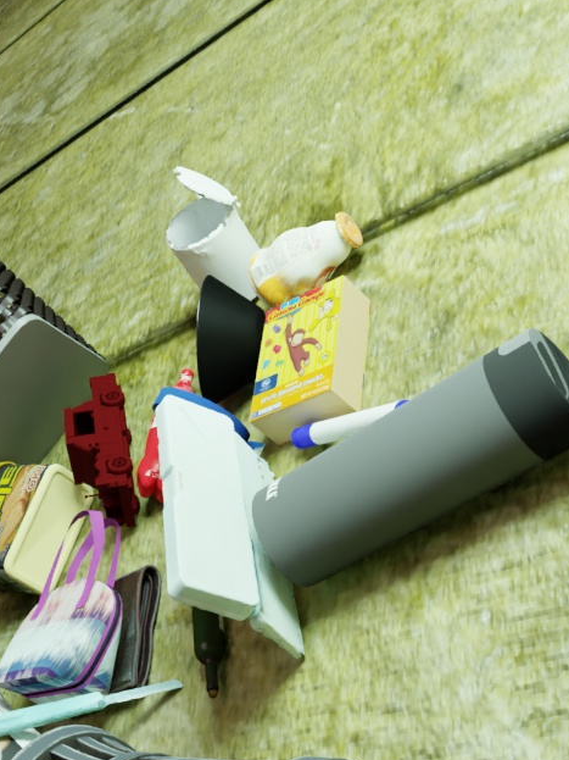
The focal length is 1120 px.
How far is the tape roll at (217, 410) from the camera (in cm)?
99.5
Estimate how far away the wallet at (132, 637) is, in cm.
97.8
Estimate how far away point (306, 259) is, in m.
1.014
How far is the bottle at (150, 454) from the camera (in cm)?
107.0
